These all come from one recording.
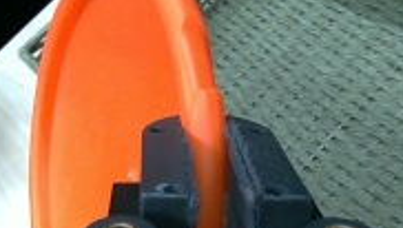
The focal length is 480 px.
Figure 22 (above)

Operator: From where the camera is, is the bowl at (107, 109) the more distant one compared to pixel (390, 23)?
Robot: No.
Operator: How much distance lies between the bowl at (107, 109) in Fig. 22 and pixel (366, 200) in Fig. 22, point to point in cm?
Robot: 20.4 centimeters.
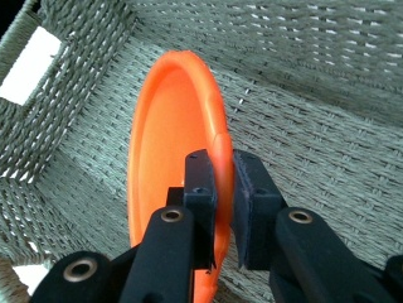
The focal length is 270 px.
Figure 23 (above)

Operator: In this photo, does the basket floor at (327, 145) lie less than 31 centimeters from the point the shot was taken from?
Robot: Yes.
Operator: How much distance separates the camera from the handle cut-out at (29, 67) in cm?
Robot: 29.2 centimeters.
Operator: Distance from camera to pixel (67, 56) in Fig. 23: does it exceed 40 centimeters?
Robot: No.
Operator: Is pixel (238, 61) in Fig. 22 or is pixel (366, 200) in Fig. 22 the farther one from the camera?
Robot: Pixel (238, 61) in Fig. 22.
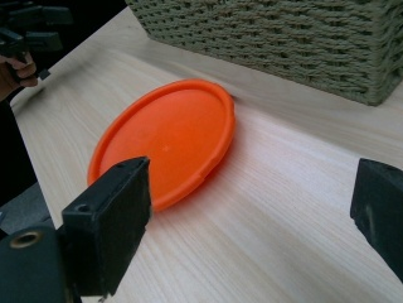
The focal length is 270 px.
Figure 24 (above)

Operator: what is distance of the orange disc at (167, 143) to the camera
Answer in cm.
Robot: 26.3 centimeters.
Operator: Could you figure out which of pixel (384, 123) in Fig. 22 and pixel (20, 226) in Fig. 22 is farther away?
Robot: Pixel (20, 226) in Fig. 22.
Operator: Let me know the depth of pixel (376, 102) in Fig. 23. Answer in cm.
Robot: 21.1 centimeters.
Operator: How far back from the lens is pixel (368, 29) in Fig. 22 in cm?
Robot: 40.4 centimeters.
